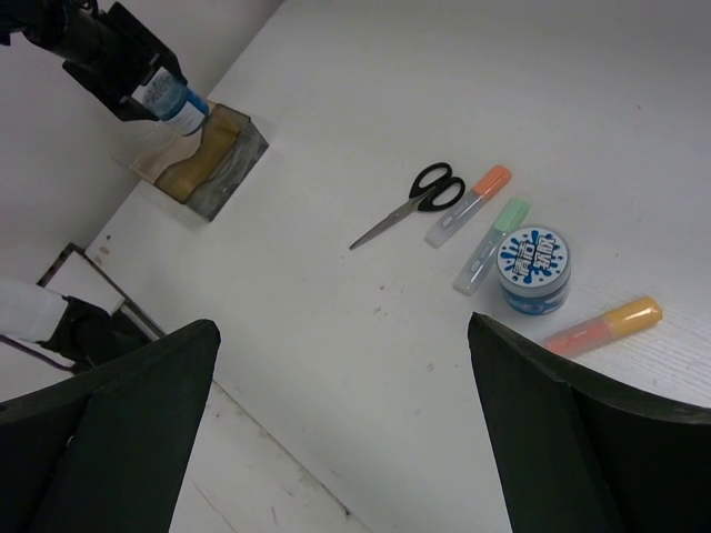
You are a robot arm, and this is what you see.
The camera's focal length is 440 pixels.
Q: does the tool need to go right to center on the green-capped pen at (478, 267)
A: Yes
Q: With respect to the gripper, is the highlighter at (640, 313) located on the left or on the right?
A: Right, that's it.
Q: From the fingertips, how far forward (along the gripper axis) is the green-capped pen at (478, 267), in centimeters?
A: That'd be 21.5 centimeters.
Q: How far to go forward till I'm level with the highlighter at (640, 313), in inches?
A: Approx. 5.2 inches.
